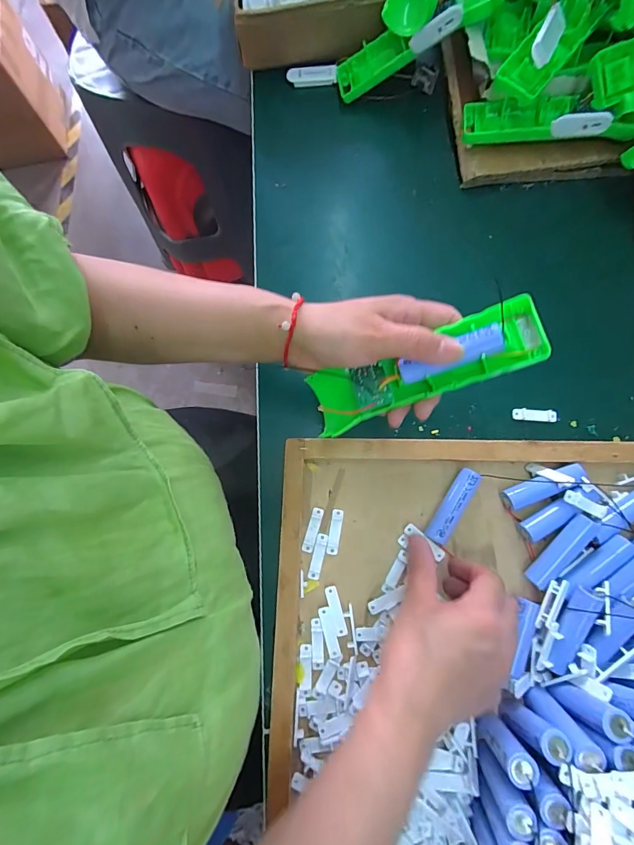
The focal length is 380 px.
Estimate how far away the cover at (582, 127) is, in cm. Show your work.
Endpoints: (550, 128), (612, 123)
Actual size ≈ 5.9 cm
Size in pixels = √((612 - 550)² + (128 - 123)²) = 62 px
Depth = focal length · actual size / size in pixels = 380 · 5.9 / 62 = 36.2 cm
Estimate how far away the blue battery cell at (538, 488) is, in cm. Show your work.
Endpoints: (504, 502), (584, 470)
Actual size ≈ 7.2 cm
Size in pixels = √((584 - 504)² + (502 - 470)²) = 86 px
Depth = focal length · actual size / size in pixels = 380 · 7.2 / 86 = 31.8 cm
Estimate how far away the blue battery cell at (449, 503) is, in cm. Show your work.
Endpoints: (473, 470), (433, 542)
Actual size ≈ 6.9 cm
Size in pixels = √((473 - 433)² + (542 - 470)²) = 82 px
Depth = focal length · actual size / size in pixels = 380 · 6.9 / 82 = 32.0 cm
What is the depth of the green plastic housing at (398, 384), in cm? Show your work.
Endpoints: (317, 409), (542, 324)
Actual size ≈ 16.9 cm
Size in pixels = √((542 - 317)² + (409 - 324)²) = 241 px
Depth = focal length · actual size / size in pixels = 380 · 16.9 / 241 = 26.6 cm
